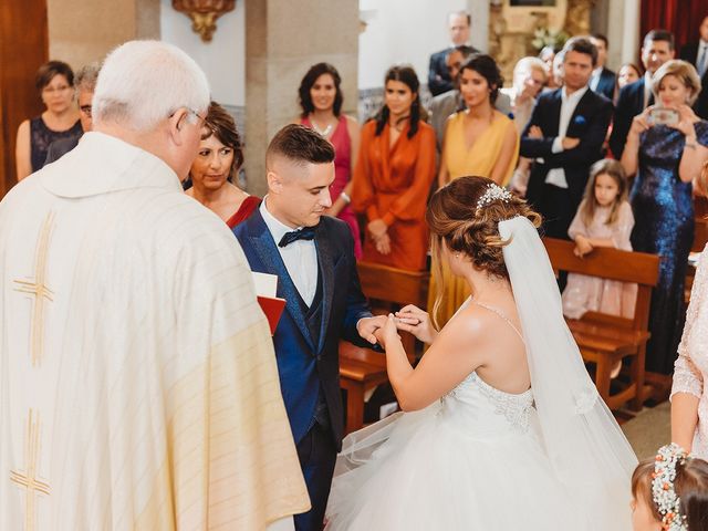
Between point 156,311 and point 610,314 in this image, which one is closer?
point 156,311

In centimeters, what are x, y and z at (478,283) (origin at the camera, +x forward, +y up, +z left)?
(303, -5, -36)

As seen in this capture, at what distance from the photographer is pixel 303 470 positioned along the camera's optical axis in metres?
3.20

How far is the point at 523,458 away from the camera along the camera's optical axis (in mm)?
3090

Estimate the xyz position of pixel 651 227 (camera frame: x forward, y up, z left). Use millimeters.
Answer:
(6051, 222, -1729)

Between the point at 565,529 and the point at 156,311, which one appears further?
the point at 565,529

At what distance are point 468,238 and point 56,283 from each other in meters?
1.22

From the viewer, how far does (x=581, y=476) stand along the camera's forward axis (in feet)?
10.1

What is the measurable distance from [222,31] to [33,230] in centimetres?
474

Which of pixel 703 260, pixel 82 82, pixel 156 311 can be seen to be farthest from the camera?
pixel 82 82

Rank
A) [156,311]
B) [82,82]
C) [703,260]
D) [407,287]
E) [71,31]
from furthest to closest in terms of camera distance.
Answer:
[71,31]
[407,287]
[82,82]
[703,260]
[156,311]

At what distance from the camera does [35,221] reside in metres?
2.25

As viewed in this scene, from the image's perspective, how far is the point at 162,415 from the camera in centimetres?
215

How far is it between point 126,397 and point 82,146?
0.54 m

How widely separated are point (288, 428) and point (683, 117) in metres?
4.20

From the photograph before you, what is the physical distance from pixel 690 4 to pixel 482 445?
1153 cm

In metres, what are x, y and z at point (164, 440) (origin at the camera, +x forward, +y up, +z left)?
(2.15, -0.36, 0.39)

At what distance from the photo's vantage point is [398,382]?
3057 mm

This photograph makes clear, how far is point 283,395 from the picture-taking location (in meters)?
3.13

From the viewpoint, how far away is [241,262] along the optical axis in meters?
2.19

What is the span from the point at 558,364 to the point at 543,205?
3.42 metres

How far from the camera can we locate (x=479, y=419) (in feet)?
10.2
